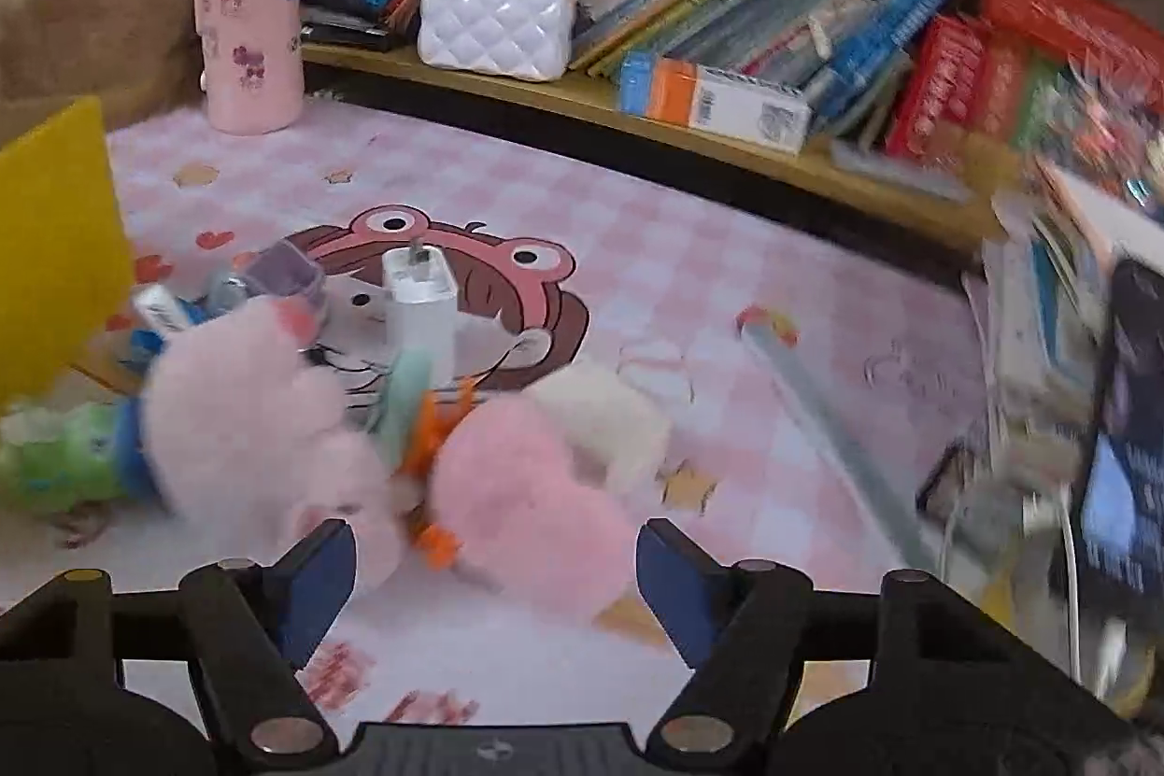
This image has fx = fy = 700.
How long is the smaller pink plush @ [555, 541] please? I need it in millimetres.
Probably 78 mm.
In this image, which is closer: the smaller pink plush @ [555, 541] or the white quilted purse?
The smaller pink plush is nearer the lens.
